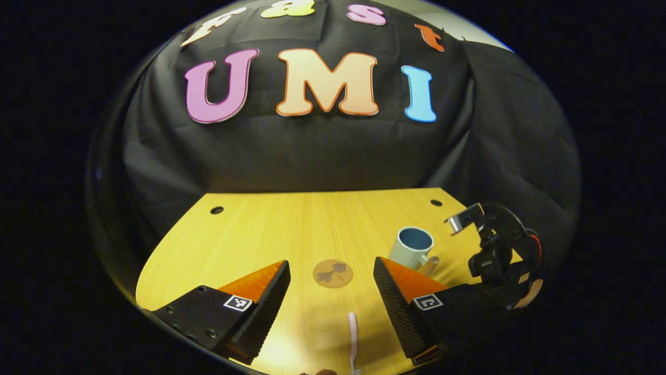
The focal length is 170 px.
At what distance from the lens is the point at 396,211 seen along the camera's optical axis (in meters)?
0.566

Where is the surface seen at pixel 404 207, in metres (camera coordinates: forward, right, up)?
(0.597, 0.273, -0.085)

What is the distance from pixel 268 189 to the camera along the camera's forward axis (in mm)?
653

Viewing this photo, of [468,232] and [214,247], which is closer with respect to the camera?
[214,247]

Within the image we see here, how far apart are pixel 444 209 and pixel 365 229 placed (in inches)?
15.86

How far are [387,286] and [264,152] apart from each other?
602 mm

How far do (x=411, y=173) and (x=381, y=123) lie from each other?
298 millimetres

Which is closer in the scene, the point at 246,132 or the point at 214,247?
the point at 214,247

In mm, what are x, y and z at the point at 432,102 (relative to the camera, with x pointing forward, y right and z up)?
(538, 426, 413)

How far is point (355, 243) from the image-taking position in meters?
0.400

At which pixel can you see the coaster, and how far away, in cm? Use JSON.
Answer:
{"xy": [333, 273], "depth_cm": 30.9}

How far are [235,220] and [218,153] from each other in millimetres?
316

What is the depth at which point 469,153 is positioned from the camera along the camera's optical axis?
25.68 inches

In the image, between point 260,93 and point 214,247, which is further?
point 260,93

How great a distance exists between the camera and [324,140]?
582 millimetres

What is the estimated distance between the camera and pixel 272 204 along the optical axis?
56.8cm

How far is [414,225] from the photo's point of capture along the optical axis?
0.487m

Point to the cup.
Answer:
(411, 247)

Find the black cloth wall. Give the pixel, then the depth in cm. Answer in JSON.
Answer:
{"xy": [311, 150], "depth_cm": 59.6}

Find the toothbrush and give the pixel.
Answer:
(353, 340)

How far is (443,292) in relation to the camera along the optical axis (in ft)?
0.200
